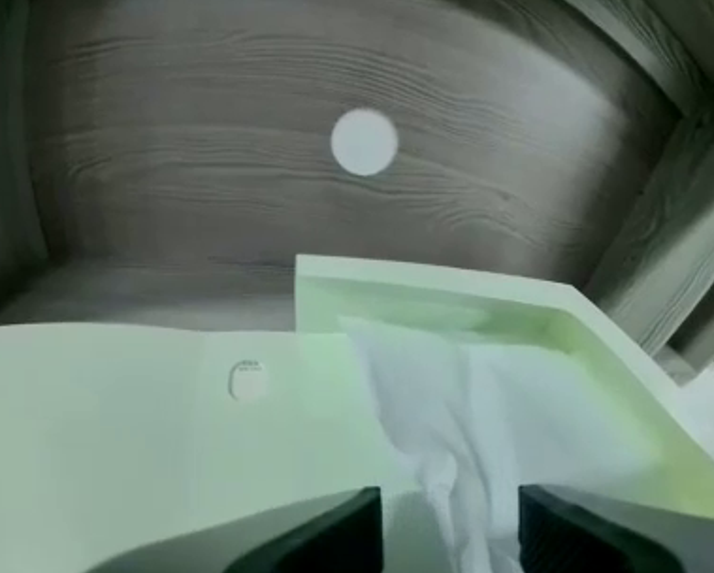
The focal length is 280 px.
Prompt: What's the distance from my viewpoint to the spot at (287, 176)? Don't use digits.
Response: Two hundred thirty-eight millimetres.

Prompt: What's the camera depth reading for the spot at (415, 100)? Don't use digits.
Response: Two hundred ten millimetres.

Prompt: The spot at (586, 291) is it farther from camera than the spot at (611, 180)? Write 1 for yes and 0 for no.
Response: 1

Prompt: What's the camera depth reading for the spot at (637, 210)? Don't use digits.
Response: Two hundred twenty-six millimetres.

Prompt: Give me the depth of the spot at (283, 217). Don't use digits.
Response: Two hundred fifty-four millimetres.

